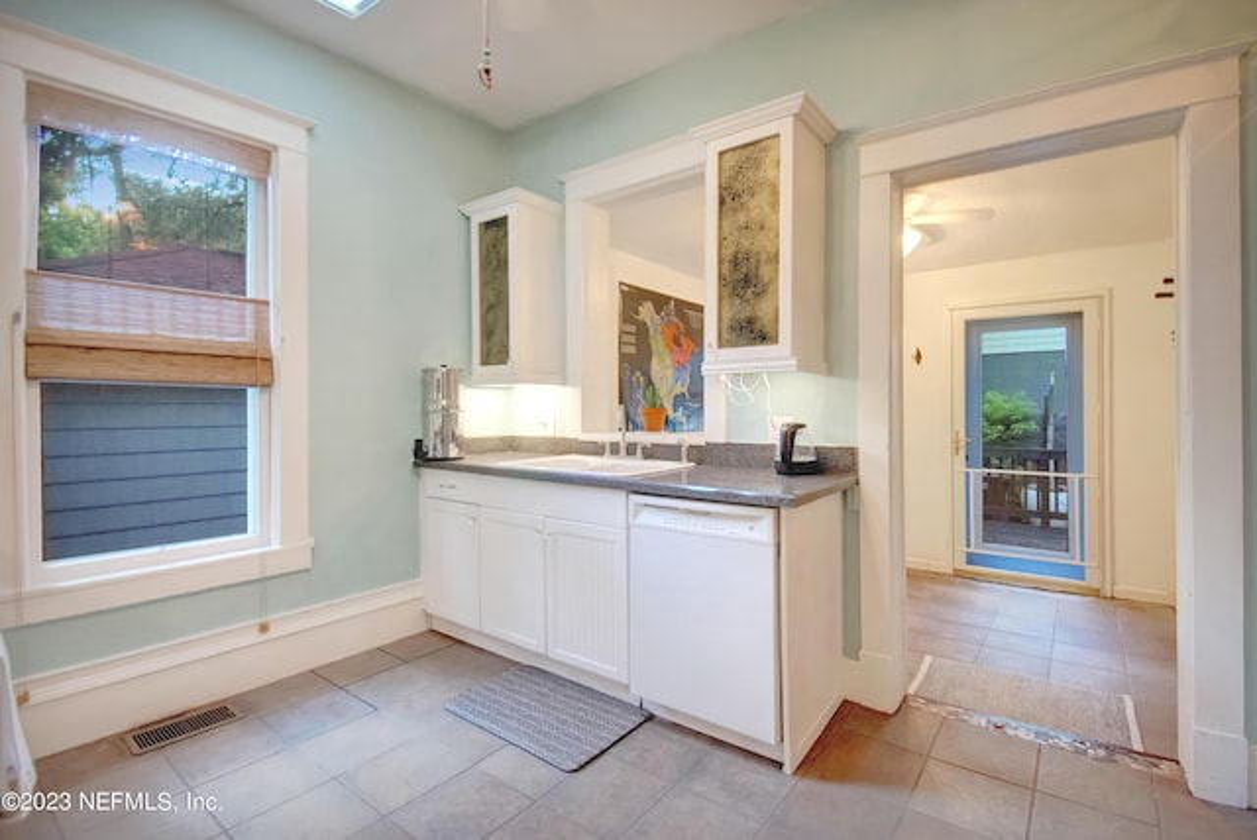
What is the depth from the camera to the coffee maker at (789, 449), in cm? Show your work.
Opposite edges: (797, 422), (797, 475)
True size across the line of sight ≈ 21.5 cm
Size in pixels = 475 − 422 = 53 px
Focal length ≈ 580 px
Depth = focal length × true size / size in pixels = 580 × 21.5 / 53 = 235.3 cm
